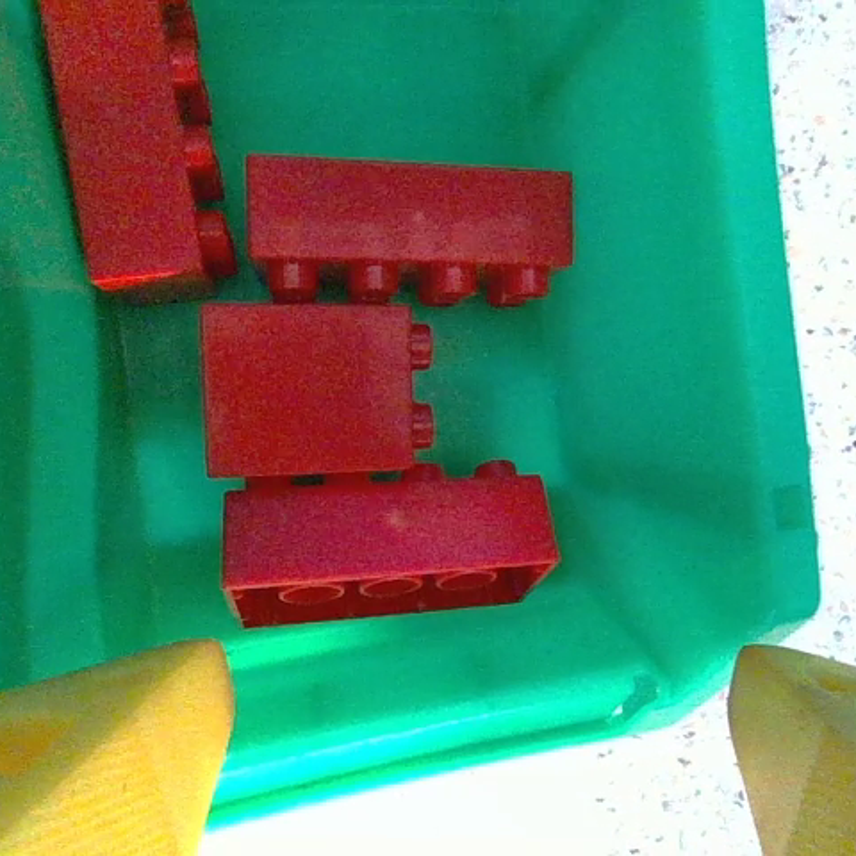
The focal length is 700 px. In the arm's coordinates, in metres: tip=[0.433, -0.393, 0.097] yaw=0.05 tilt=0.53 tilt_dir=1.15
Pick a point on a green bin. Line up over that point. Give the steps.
Green bin: pixel (59, 525)
Spot straight below the gripper: (416, 593)
Gap right in the picture ~ -0.058 m
Gap up in the picture ~ 0.020 m
Picture right, in the arm's axes = (cos(yaw), sin(yaw)) = (cos(0.05), sin(0.05)) = (0.999, 0.050)
Picture up, in the arm's axes = (-sin(yaw), cos(yaw)) = (-0.050, 0.999)
Move = gap right * picture right + gap up * picture up = -0.058 * (0.999, 0.050) + 0.020 * (-0.050, 0.999) = (-0.059, 0.017) m
Target = tip + move = (0.433, -0.393) + (-0.059, 0.017) = (0.374, -0.376) m
Distance to move = sqrt((-0.059)**2 + 0.017**2) = 0.061 m
Lined up already (within 0.02 m)? 0.061 >= 0.02, so no
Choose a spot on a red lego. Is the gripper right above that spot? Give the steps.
Red lego: pixel (452, 223)
Spot straight below the gripper: (416, 593)
Gap right in the picture ~ 0.006 m
Gap up in the picture ~ 0.073 m
Picture right, in the arm's axes = (cos(yaw), sin(yaw)) = (cos(0.05), sin(0.05)) = (0.999, 0.050)
Picture up, in the arm's axes = (-sin(yaw), cos(yaw)) = (-0.050, 0.999)
Move = gap right * picture right + gap up * picture up = 0.006 * (0.999, 0.050) + 0.073 * (-0.050, 0.999) = (0.002, 0.073) m
Target = tip + move = (0.433, -0.393) + (0.002, 0.073) = (0.435, -0.320) m
Distance to move = sqrt(0.002**2 + 0.073**2) = 0.073 m
Lined up (within 0.02 m)? 0.073 >= 0.02, so no
